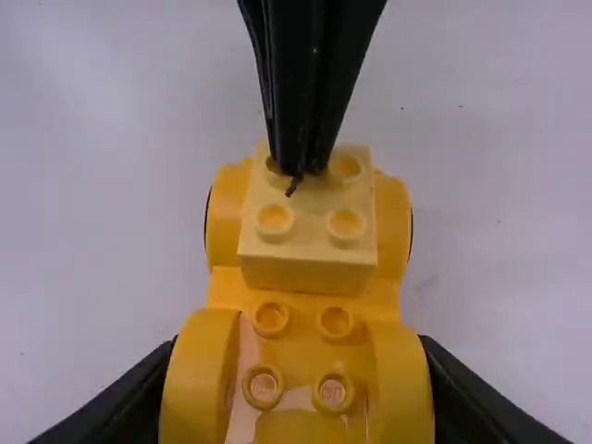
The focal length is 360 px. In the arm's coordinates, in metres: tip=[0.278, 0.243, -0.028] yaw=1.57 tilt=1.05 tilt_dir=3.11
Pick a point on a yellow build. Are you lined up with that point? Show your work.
Yellow build: at (226, 223)
Where the gripper would land if lowered straight down: (299, 359)
Offset right in the image ≈ -0.020 m
Offset up in the image ≈ 0.029 m
Image right, in the arm's axes = (cos(yaw), sin(yaw)) = (cos(1.57), sin(1.57)) = (0.001, 1.000)
Image up, in the arm's axes = (-sin(yaw), cos(yaw)) = (-1.000, 0.001)
Move = offset right × image right + offset up × image up = -0.020 × (0.001, 1.000) + 0.029 × (-1.000, 0.001) = (-0.029, -0.020) m
New position = tip + move = (0.278, 0.243) + (-0.029, -0.020) = (0.249, 0.223) m
Distance to move = √((-0.029)² + (-0.020)²) = 0.035 m
Lined up (within 0.02 m)? 0.035 ≥ 0.02, so no
